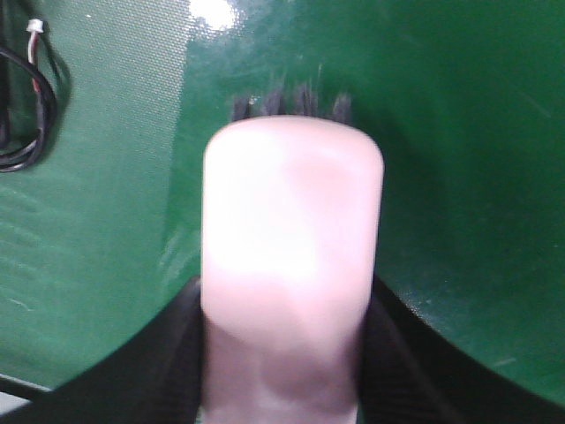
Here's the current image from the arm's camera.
<question>Find which of the spot at pixel column 11, row 374 and the spot at pixel column 33, row 98 lies farther from the camera.</question>
<answer>the spot at pixel column 11, row 374</answer>
<question>Depth estimate for the spot at pixel column 118, row 212, please. Give it in m.</question>
<answer>0.203 metres</answer>
<question>For this image, is the spot at pixel column 328, row 382 less than 0.07 metres away from the camera?</question>
<answer>no</answer>
<question>Of the spot at pixel column 158, row 20 and the spot at pixel column 528, row 351, which one is farther from the camera?</question>
<answer>the spot at pixel column 528, row 351</answer>
<question>What is the depth value of the spot at pixel column 92, row 202? Give it in m.</question>
<answer>0.203 metres</answer>
<question>Checking: how far is the spot at pixel column 33, row 98 from the spot at pixel column 528, row 351? Give it in m.</question>
<answer>0.246 metres</answer>
